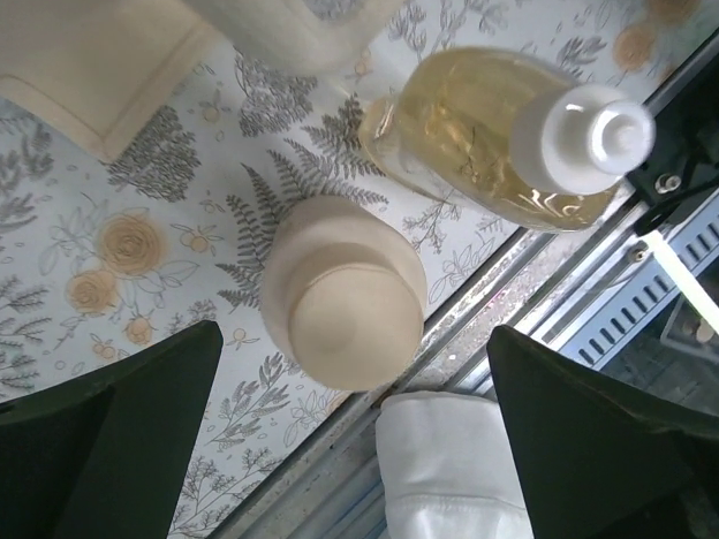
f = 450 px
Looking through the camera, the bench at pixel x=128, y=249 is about 28.4 centimeters away.
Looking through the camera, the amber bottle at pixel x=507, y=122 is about 13.6 centimeters away.
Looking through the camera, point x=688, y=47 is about 30.1 centimeters away.
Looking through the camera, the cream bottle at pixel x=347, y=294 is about 14.8 centimeters away.
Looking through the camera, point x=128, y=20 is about 25.2 centimeters away.
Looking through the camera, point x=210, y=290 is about 29.7 centimeters away.
